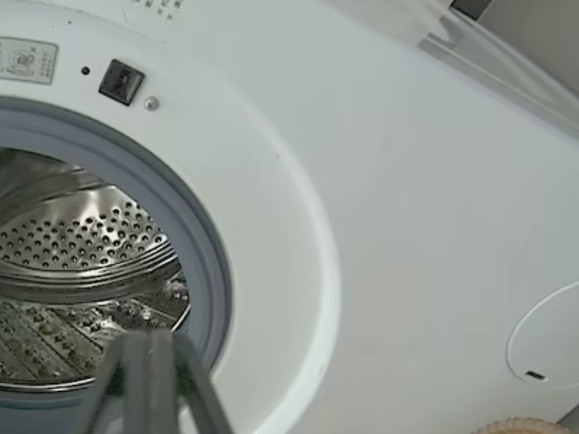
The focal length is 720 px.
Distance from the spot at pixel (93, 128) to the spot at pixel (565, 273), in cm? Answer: 34.5
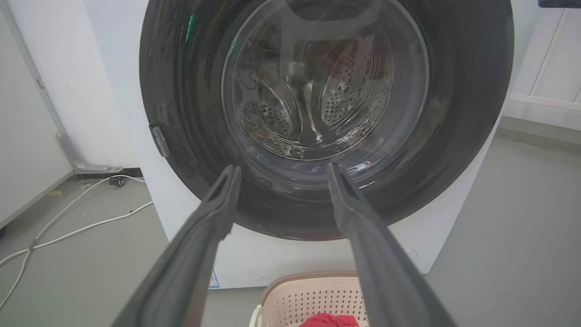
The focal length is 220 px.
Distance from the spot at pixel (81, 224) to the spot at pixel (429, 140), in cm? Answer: 112.4
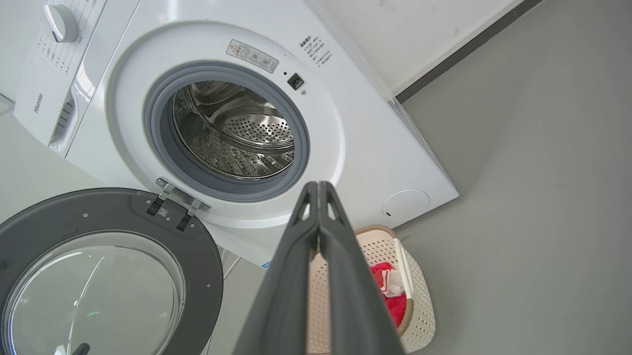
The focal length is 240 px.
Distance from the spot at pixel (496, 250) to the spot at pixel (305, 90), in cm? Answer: 49.8
